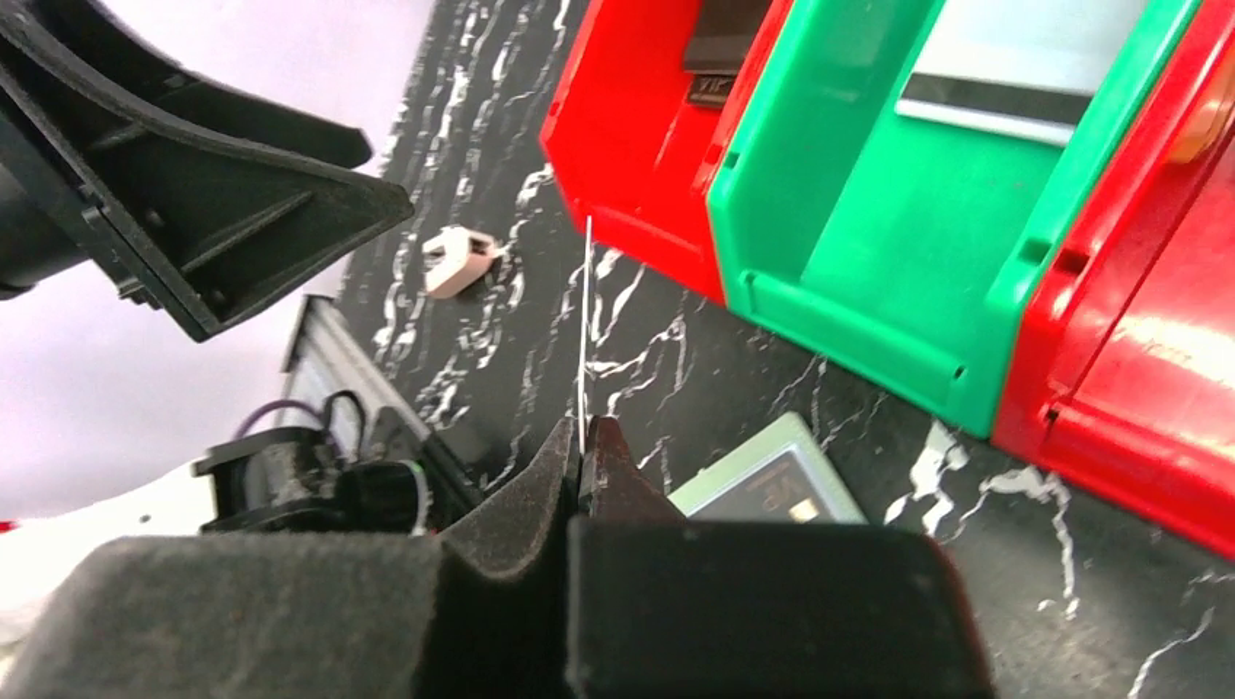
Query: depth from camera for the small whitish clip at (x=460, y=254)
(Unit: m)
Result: Estimated at 0.463 m.
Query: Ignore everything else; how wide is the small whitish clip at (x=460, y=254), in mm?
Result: Maybe 43 mm.
